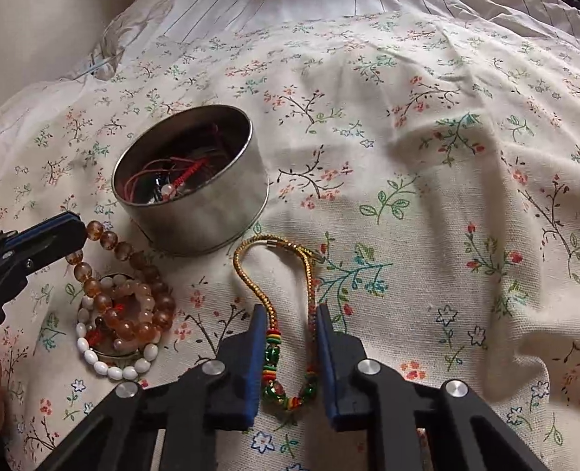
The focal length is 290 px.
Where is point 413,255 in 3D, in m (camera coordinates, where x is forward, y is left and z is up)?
(0.129, -0.060, -0.009)

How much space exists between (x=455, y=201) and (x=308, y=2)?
0.621 metres

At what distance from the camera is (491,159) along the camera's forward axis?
0.384ft

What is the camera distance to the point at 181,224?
0.148 meters

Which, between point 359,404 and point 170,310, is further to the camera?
point 170,310

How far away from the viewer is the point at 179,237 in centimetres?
15.7

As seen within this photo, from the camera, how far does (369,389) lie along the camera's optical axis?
69 mm

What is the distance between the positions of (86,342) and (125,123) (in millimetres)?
286

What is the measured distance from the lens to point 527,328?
0.260 ft

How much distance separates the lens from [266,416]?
0.321 feet

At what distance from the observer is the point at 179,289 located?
0.157 m

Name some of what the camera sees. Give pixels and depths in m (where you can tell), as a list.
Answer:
- gold cord necklace (278, 286)
- flowered bedspread (452, 212): 0.127 m
- white bead string (113, 372)
- round metal tin (192, 194): 0.135 m
- amber bead bracelet (141, 291)

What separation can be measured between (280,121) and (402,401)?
0.691 ft

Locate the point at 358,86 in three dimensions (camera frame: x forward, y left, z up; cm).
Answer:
(21.2, -5.7, 12.5)

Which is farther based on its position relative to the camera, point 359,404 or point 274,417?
point 274,417

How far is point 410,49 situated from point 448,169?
18.8 centimetres

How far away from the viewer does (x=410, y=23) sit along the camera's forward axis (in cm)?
29.7

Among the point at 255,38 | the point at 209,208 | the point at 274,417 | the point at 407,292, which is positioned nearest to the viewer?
the point at 274,417
